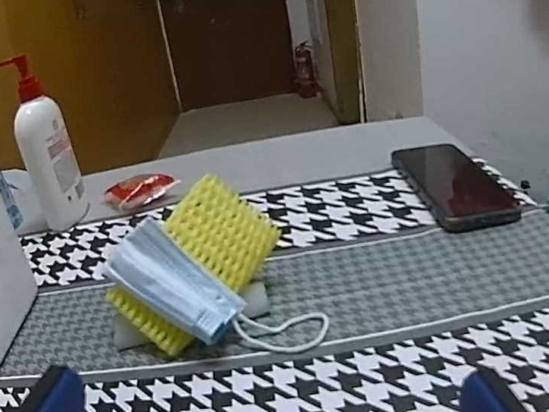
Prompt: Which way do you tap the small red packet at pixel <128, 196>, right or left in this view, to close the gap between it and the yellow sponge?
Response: right

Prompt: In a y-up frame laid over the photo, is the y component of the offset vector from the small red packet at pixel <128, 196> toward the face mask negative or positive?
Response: negative

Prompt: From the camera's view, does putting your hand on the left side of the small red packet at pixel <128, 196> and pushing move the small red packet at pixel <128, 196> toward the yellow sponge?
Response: yes

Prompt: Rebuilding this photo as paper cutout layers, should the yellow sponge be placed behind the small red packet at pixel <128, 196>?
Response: no

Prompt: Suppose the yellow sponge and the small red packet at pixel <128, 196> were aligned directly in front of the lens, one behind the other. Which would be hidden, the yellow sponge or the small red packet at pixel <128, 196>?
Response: the small red packet

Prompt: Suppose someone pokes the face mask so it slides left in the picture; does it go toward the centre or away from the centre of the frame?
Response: away from the centre

